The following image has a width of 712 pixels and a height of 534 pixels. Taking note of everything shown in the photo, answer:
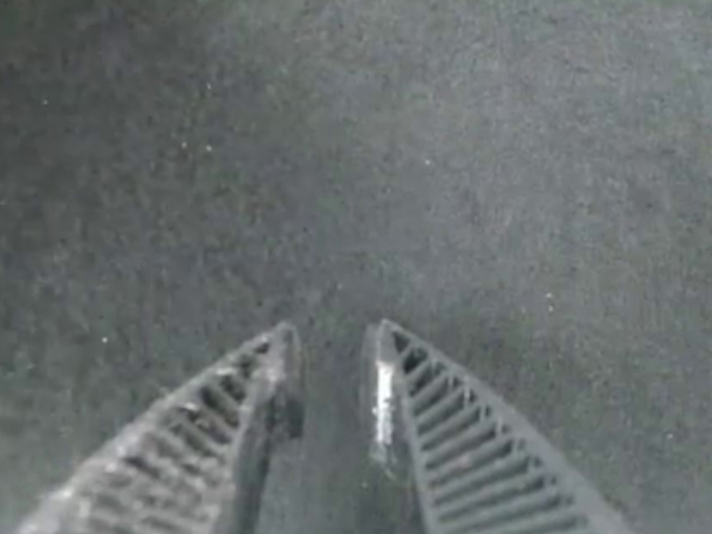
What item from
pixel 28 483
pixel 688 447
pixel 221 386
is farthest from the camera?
pixel 688 447

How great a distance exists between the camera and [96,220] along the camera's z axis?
0.16m

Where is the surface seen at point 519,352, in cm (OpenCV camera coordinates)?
(3.6, 1.9, 17.2)

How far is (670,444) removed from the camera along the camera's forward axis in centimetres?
17.5

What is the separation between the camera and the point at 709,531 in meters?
0.17

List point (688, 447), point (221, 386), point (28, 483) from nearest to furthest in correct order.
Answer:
point (221, 386)
point (28, 483)
point (688, 447)

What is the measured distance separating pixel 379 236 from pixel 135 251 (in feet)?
0.17

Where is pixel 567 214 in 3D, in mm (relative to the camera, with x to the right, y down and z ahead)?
(50, -13, 182)

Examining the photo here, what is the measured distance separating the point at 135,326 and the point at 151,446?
5.9cm

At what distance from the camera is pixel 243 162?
0.17m

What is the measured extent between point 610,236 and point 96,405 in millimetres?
120

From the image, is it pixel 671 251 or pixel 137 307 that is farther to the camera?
pixel 671 251

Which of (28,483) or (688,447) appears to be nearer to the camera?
(28,483)

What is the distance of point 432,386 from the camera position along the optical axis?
0.12m

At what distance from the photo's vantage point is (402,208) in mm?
174

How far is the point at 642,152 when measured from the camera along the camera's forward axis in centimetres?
19.0

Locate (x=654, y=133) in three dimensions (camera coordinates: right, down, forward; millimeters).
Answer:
(74, -33, 192)

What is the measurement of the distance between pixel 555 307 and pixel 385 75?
6.7cm

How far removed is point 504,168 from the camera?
182 mm

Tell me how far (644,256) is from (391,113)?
0.07 meters

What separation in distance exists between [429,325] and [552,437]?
0.04 m

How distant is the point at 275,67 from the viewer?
175 millimetres

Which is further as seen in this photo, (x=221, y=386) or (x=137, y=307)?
(x=137, y=307)
